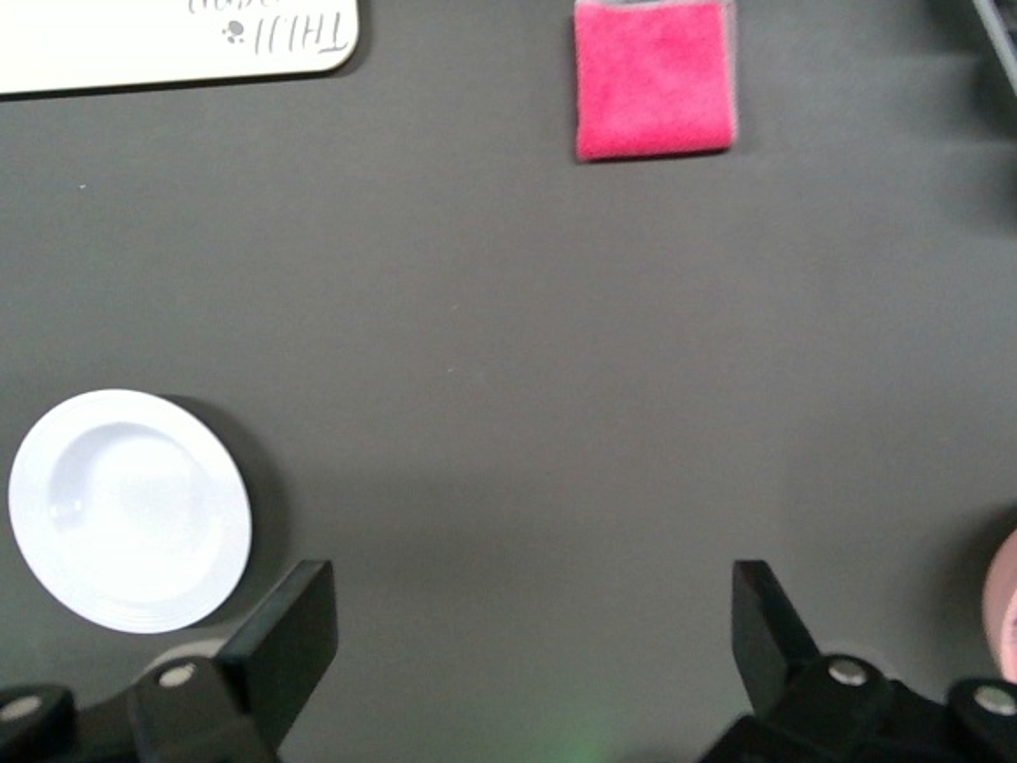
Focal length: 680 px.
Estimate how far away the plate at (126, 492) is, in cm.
58.5
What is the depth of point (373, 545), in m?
0.60
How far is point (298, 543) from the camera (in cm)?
60.7
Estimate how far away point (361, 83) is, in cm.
54.3
